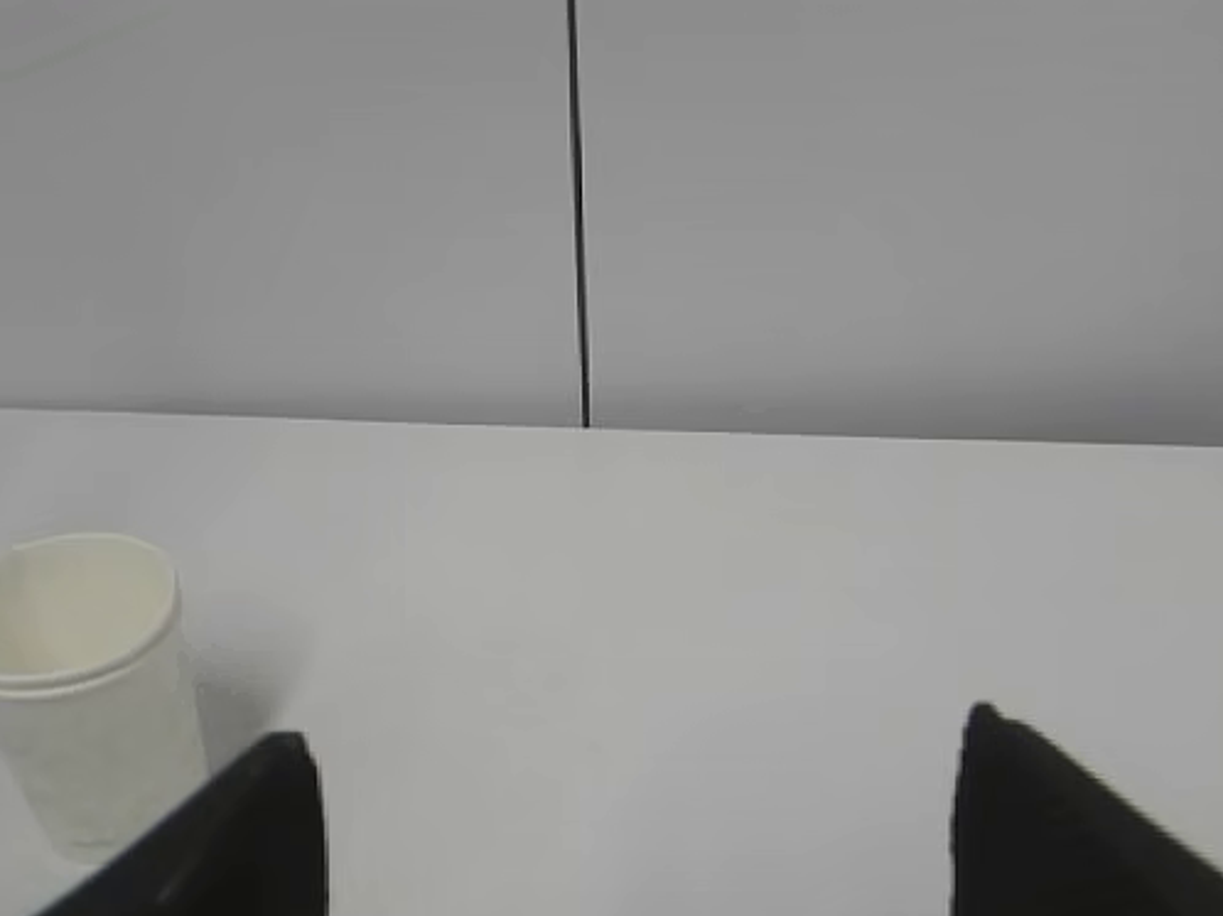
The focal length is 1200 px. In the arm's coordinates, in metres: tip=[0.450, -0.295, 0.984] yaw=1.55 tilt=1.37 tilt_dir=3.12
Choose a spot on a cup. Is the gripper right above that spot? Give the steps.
Cup: pixel (74, 691)
Spot straight below the gripper: below the image
Error right in the image: about -0.153 m
Error up in the image: about 0.171 m
Image right, in the arm's axes = (cos(yaw), sin(yaw)) = (cos(1.55), sin(1.55)) = (0.021, 1.000)
Image up, in the arm's axes = (-sin(yaw), cos(yaw)) = (-1.000, 0.021)
Move = error right * image right + error up * image up = -0.153 * (0.021, 1.000) + 0.171 * (-1.000, 0.021) = (-0.174, -0.149) m
Target = tip + move = (0.450, -0.295) + (-0.174, -0.149) = (0.276, -0.444) m
Distance to move = sqrt((-0.174)^2 + (-0.149)^2) = 0.229 m
Lined up (within 0.02 m)? 0.229 >= 0.02, so no
